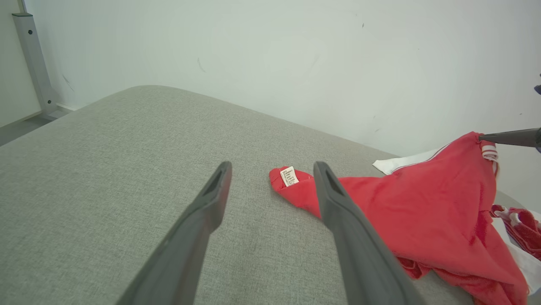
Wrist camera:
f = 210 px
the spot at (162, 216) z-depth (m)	0.193
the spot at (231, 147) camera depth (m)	0.300
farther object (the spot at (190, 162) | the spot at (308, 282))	spot at (190, 162)
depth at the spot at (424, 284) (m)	0.207
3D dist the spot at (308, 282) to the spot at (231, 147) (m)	0.191
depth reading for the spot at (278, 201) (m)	0.239
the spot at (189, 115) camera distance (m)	0.350
